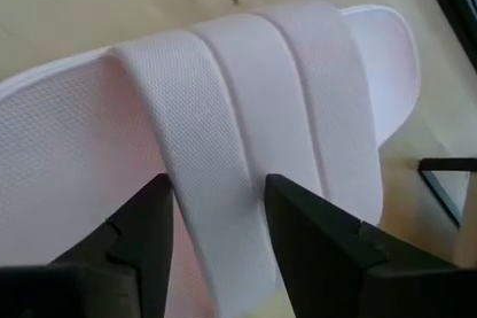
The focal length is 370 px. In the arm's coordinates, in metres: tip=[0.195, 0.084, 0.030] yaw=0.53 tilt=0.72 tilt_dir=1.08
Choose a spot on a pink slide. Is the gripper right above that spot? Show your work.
Pink slide: pixel (159, 130)
Going straight down, the gripper lands at: (220, 187)
Gap right in the picture ≈ -0.020 m
Gap up in the picture ≈ 0.017 m
Picture right, in the arm's axes = (cos(yaw), sin(yaw)) = (cos(0.53), sin(0.53)) = (0.863, 0.506)
Picture up, in the arm's axes = (-sin(yaw), cos(yaw)) = (-0.506, 0.863)
Move = gap right * picture right + gap up * picture up = -0.020 * (0.863, 0.506) + 0.017 * (-0.506, 0.863) = (-0.026, 0.005) m
New position = tip + move = (0.195, 0.084) + (-0.026, 0.005) = (0.169, 0.089) m
Length of the move = sqrt((-0.026)^2 + 0.005^2) = 0.026 m
Lined up (within 0.02 m)? 0.026 >= 0.02, so no
